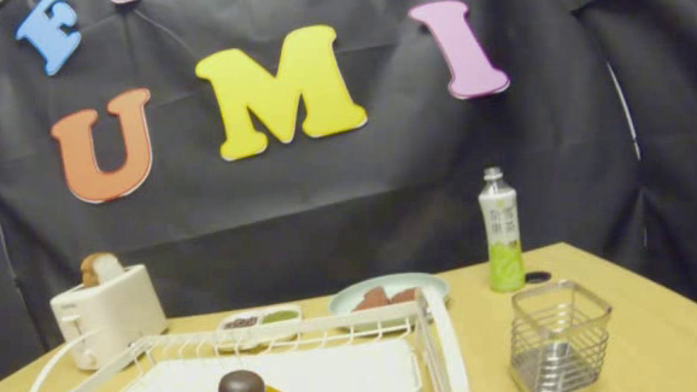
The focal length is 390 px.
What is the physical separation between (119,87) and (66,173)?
306 mm

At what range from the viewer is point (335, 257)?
89.1 cm

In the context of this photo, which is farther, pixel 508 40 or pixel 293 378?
pixel 508 40

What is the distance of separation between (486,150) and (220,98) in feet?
2.128

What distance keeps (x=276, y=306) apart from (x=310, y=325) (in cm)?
27.7

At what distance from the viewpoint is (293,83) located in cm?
88.8

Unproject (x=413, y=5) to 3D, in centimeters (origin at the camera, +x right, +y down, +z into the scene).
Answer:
(20.2, -56.0, 88.1)

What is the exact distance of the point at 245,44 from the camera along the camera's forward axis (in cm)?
87.8

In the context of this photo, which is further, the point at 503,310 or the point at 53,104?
the point at 53,104

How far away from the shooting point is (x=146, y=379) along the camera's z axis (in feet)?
1.425

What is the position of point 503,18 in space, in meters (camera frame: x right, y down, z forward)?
(0.448, -0.538, 0.865)

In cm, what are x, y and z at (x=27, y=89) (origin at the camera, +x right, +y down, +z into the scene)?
(-89.9, -40.8, 81.5)

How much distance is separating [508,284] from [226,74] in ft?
2.617

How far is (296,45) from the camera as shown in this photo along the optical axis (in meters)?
0.885

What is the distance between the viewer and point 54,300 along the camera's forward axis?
477 millimetres

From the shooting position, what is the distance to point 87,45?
83.4cm

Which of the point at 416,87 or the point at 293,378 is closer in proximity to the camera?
the point at 293,378

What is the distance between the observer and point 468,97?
2.888 feet

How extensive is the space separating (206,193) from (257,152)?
166mm

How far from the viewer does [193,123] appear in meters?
0.875

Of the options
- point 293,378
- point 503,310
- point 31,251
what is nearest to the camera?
point 293,378

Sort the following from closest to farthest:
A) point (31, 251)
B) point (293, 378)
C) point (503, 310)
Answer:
point (293, 378)
point (503, 310)
point (31, 251)

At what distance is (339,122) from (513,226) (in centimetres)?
48.8
